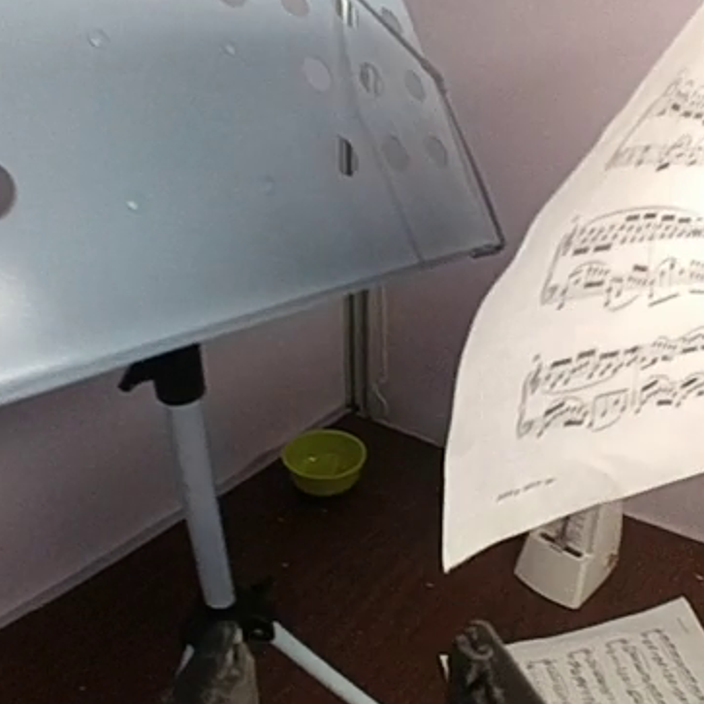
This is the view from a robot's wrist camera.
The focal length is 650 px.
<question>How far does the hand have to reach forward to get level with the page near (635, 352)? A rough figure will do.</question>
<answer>13 centimetres.</answer>
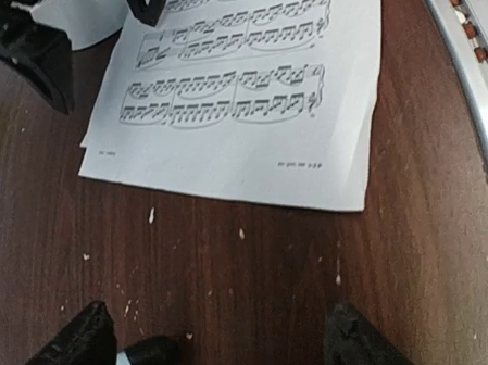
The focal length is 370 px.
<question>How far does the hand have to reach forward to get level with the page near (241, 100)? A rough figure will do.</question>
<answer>14 centimetres.</answer>
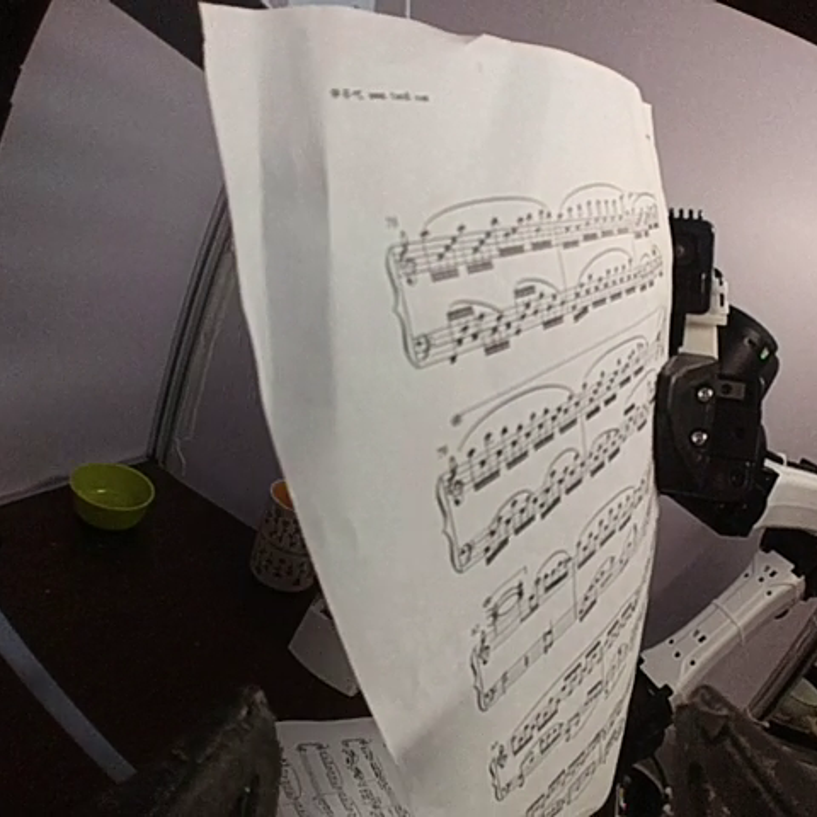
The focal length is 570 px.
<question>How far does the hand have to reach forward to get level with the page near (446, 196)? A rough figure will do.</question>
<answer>5 centimetres.</answer>
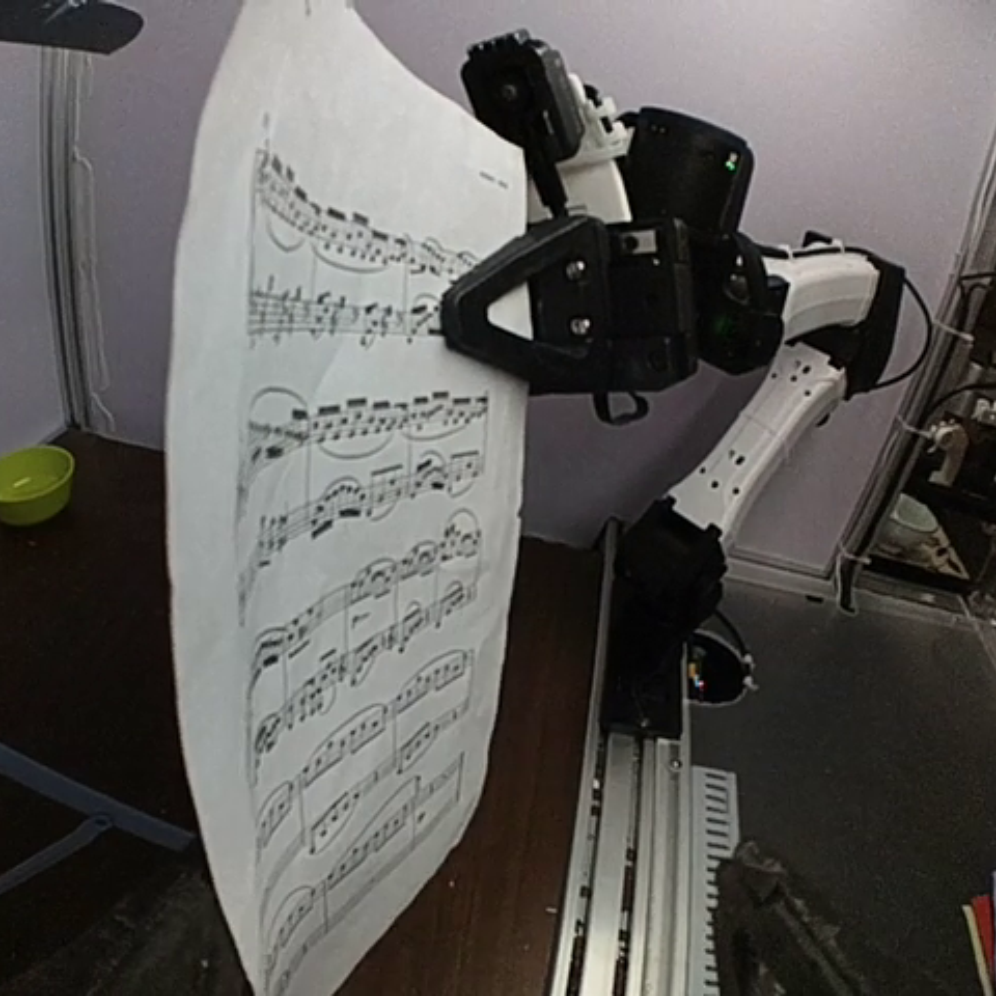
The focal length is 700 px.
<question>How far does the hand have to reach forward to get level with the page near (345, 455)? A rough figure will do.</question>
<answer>9 centimetres.</answer>
